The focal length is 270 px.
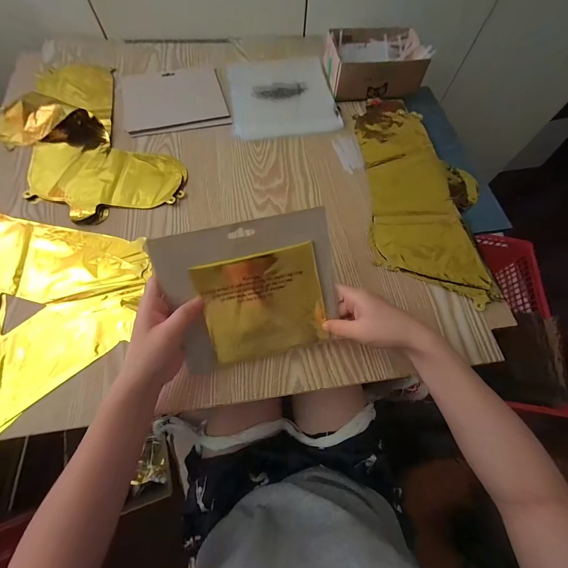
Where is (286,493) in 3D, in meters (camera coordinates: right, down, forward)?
(0.003, 0.283, 0.368)

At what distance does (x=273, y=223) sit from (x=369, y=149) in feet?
1.120

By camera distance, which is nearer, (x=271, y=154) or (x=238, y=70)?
(x=271, y=154)

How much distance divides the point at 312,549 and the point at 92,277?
0.432m

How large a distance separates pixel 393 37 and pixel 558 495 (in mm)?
795

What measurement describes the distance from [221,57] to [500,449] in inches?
33.37

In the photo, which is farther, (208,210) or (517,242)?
(517,242)

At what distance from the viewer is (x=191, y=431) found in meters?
0.533

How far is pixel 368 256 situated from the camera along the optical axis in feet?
1.397

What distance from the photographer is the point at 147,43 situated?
2.097 feet

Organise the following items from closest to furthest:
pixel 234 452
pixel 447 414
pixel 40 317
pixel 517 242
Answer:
pixel 447 414 < pixel 40 317 < pixel 234 452 < pixel 517 242

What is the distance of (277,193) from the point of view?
0.475 metres

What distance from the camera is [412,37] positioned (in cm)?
58.1

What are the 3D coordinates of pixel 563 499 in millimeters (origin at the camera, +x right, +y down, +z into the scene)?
(262, 202, 256)

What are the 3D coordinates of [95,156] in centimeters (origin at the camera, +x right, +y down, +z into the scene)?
(-34.0, -23.1, 49.4)

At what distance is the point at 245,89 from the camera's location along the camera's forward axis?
0.579 m

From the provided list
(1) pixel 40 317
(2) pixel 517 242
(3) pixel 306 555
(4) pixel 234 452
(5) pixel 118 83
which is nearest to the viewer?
(3) pixel 306 555

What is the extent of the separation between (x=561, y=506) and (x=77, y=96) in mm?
951

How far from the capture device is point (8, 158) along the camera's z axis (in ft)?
1.574

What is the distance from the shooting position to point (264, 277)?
0.307 meters

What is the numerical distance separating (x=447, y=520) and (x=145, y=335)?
0.669 metres

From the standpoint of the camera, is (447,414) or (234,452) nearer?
(447,414)

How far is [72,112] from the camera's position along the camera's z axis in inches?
19.73
